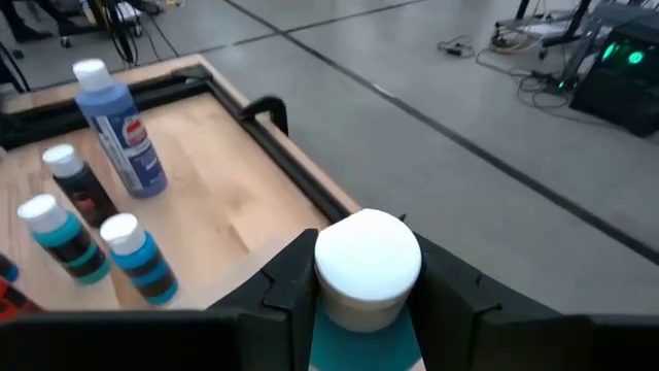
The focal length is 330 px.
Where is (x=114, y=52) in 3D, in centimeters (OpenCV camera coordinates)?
(-171.6, -107.8, 265.0)

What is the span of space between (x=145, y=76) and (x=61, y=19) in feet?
10.350

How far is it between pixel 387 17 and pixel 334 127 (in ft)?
6.951

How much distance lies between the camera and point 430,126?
6.929 ft

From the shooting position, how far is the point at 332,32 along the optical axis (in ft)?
10.497

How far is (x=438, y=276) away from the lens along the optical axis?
0.243ft

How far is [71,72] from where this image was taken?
2.376m

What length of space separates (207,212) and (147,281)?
4.84 inches

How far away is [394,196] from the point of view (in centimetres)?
166.1

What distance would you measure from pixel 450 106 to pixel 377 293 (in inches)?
95.21

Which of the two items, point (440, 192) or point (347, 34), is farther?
point (347, 34)

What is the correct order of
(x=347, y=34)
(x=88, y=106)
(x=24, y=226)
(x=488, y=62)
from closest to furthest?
(x=88, y=106) → (x=24, y=226) → (x=488, y=62) → (x=347, y=34)

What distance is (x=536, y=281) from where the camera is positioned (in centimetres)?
131.6

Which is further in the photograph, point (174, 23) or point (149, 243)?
point (174, 23)

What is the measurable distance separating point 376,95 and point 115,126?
7.154ft

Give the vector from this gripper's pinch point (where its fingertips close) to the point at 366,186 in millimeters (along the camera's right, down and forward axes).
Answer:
(174, -24, 1597)

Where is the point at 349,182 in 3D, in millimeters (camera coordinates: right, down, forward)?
(102, -22, 1722)

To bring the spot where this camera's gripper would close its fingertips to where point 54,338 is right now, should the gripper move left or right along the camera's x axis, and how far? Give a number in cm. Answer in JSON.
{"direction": "left", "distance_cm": 3.9}

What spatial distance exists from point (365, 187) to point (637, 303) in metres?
1.168

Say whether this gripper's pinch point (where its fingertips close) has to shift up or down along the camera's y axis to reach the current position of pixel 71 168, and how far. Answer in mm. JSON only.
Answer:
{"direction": "up", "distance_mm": 37}

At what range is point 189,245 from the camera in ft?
1.218

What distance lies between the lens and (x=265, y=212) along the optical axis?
0.408m

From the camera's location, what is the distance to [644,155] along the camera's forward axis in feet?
6.343

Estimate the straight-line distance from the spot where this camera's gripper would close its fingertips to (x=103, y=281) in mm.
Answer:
341

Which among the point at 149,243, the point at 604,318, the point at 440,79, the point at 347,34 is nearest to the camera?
the point at 604,318

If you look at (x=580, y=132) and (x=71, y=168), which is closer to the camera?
(x=71, y=168)

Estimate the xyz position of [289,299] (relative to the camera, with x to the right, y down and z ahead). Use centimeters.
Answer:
(-0.8, 2.1, 6.4)
